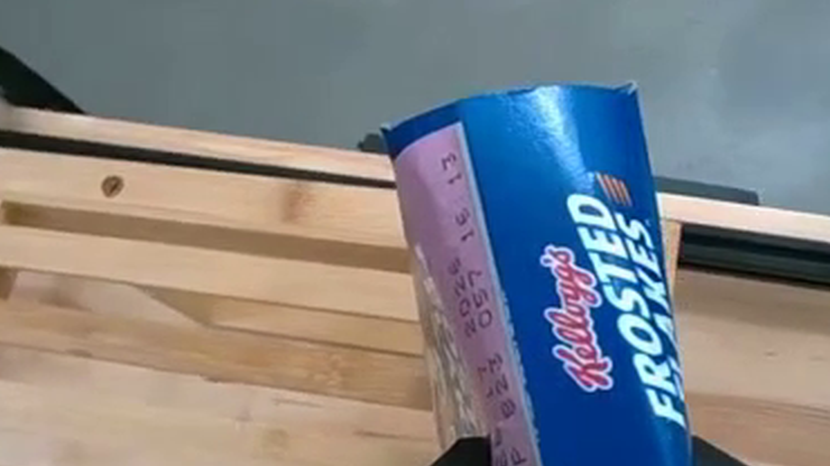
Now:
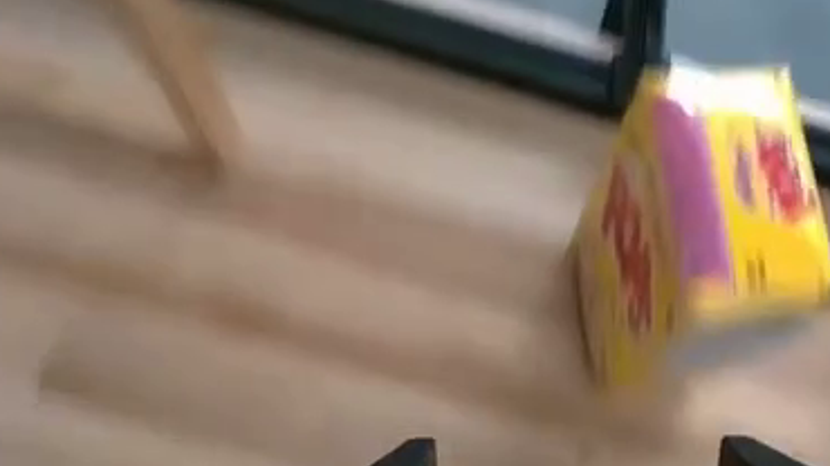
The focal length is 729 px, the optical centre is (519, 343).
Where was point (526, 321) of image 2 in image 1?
out of view
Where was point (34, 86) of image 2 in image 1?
hidden
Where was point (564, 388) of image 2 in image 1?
out of view
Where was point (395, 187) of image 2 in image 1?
[773, 388]
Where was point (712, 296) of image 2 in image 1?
out of view
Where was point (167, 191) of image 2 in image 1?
hidden
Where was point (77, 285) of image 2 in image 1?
out of view
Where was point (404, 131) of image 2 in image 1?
[769, 338]
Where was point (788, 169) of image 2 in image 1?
out of view
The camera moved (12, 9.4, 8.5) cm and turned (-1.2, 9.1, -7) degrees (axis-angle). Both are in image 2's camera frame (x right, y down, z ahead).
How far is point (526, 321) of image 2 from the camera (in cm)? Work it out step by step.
Match in image 1: out of view, so can't triangulate
Depth by eye ≈ 30.0 cm
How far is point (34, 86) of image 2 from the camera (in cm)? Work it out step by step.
Match in image 1: hidden, so can't triangulate
Depth by eye ≈ 30.8 cm
